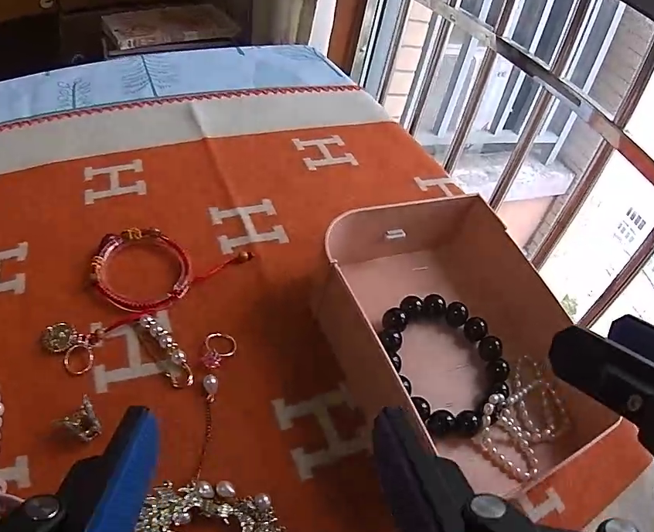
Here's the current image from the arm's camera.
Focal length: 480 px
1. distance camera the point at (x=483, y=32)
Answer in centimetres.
63.3 centimetres.
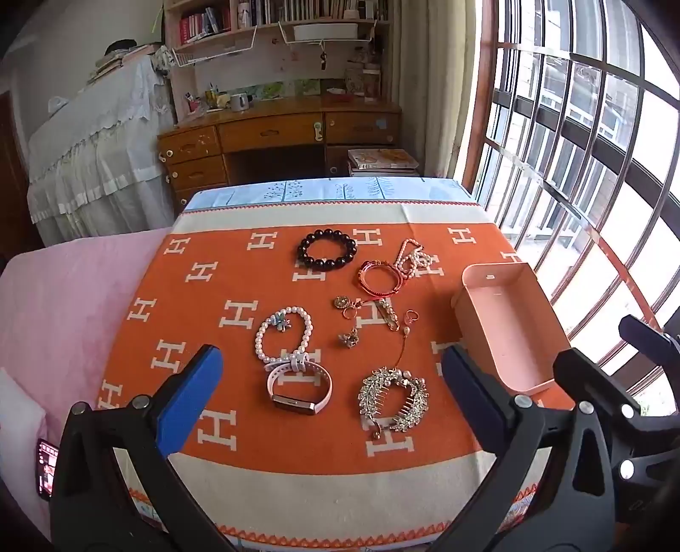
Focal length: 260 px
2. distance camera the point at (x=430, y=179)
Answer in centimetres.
59.4 centimetres.
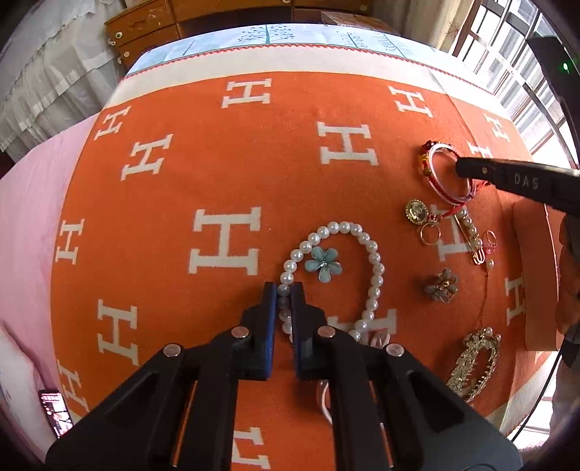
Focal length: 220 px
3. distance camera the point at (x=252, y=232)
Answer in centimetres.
14.2 centimetres.
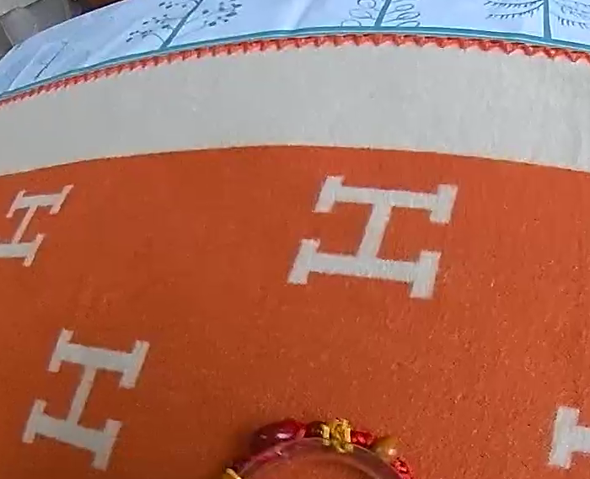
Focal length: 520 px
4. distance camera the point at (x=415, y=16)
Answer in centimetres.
24.2 centimetres.
